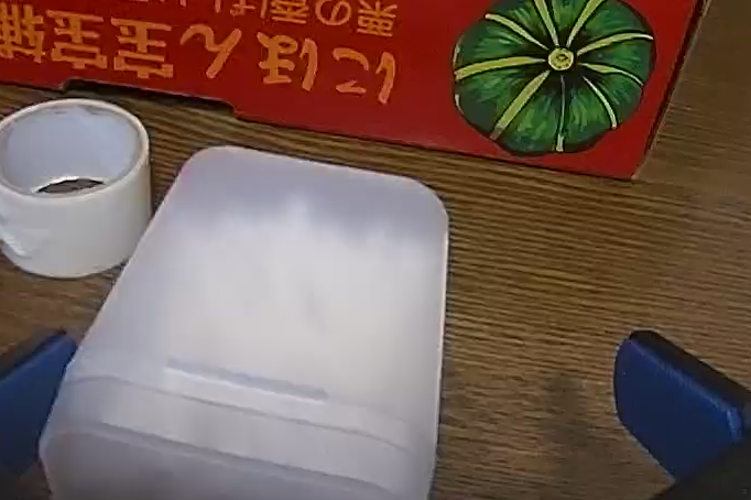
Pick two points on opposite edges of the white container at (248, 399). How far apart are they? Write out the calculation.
Actual size ≈ 6.4 cm
Edge pixels: (87, 334), (438, 397)
Size in pixels = √((438 − 87)² + (397 − 334)²) = 357 px
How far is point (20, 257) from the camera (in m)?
0.199
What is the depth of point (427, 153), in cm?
26.7
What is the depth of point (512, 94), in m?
0.250
